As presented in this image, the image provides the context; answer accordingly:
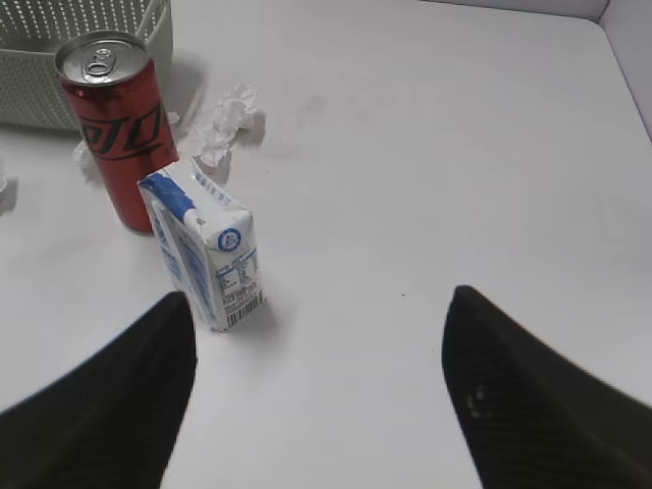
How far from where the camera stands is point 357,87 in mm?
516

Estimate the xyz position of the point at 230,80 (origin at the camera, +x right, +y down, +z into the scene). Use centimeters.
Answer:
(-9.9, -14.8, 51.1)

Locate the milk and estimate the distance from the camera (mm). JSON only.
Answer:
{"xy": [205, 246], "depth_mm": 262}

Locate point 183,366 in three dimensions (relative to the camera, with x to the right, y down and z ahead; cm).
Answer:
(-3.2, 3.1, 11.1)

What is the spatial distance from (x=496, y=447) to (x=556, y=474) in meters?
0.024

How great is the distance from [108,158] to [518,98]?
399mm

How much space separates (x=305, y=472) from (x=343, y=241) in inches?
6.62

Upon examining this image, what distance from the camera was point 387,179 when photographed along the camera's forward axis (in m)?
0.437

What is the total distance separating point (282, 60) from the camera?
53.7cm

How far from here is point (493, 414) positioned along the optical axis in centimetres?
9.5

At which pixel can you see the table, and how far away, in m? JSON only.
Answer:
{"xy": [428, 153], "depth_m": 0.461}

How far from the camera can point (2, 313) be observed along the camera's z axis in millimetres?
341

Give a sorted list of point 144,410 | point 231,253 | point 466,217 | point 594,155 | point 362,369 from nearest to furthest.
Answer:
point 144,410 → point 231,253 → point 362,369 → point 466,217 → point 594,155

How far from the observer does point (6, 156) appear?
43.2 cm

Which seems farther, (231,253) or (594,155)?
(594,155)

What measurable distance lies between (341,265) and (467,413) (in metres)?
0.272

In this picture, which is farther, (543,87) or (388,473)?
(543,87)

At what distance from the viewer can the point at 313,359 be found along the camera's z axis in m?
0.332

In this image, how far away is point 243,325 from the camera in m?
0.344
